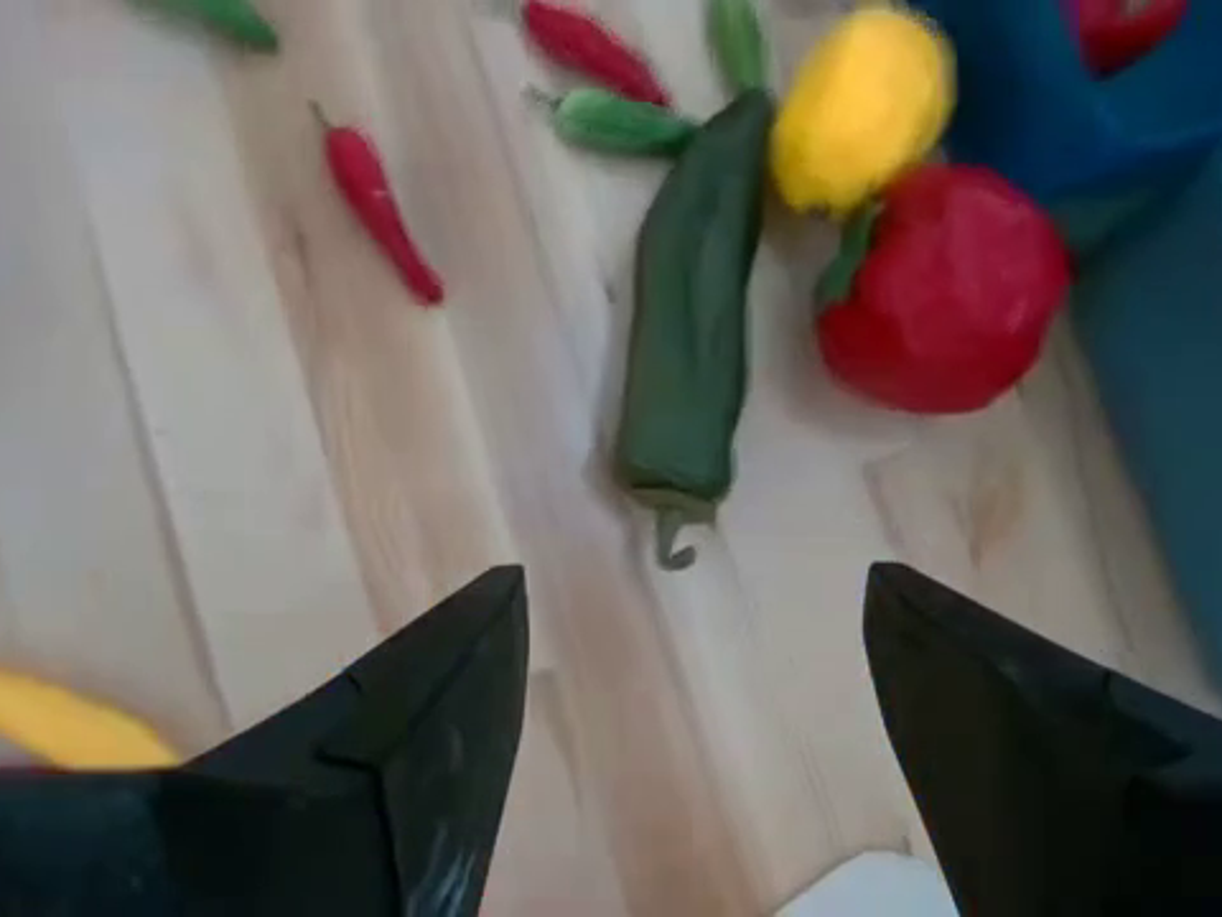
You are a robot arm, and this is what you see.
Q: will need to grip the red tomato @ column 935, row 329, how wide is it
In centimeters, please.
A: 5.1 centimeters
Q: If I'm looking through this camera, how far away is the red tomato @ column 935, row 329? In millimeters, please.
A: 213 millimeters
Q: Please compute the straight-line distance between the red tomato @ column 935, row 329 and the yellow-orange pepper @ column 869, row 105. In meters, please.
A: 0.069 meters
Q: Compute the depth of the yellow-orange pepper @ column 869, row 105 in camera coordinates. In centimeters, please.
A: 23.0 centimeters
